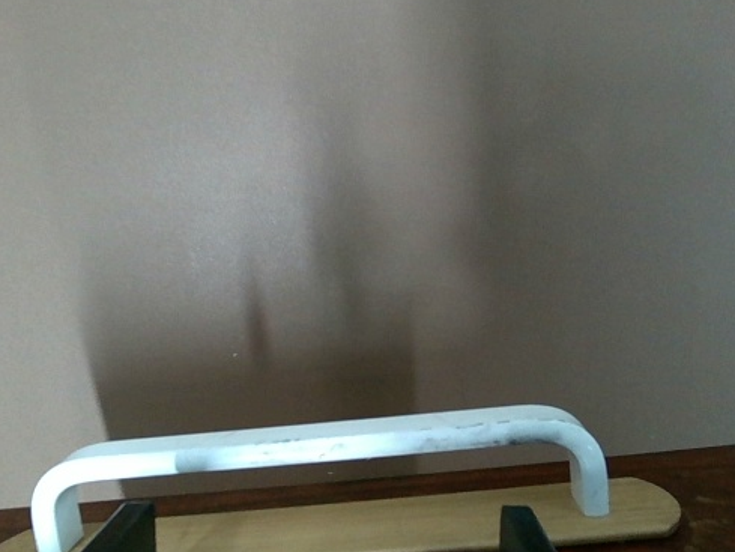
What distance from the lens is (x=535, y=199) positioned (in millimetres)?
291

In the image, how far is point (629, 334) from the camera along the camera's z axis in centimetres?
30.3

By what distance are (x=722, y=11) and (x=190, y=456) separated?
0.971 ft

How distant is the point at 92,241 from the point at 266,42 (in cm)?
13.4

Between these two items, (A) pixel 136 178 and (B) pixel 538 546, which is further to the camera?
(A) pixel 136 178

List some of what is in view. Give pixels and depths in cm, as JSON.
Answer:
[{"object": "white handle", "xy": [313, 454], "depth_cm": 16.4}]

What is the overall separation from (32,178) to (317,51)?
0.516 feet

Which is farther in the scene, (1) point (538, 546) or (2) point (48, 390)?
(2) point (48, 390)

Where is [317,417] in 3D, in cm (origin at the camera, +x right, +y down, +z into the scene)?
(-2.7, 7.8, 31.6)

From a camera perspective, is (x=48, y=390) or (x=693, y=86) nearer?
(x=693, y=86)

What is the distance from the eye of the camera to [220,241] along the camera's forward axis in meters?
0.298

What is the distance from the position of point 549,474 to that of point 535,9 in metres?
0.206

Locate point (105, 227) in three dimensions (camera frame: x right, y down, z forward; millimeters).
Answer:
(-134, -25, 298)

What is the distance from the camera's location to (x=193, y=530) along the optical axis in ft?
0.587

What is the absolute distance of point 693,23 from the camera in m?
0.273

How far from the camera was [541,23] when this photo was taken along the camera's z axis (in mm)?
275

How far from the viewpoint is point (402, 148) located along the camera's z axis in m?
0.287

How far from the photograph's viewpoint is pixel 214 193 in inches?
11.55
